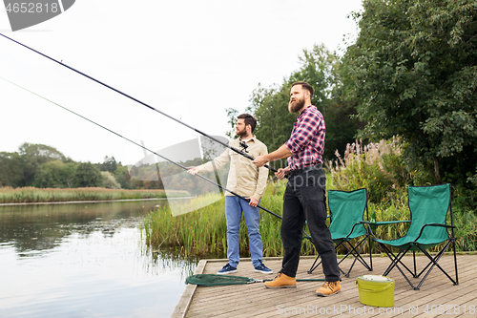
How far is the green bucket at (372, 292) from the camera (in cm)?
251.2
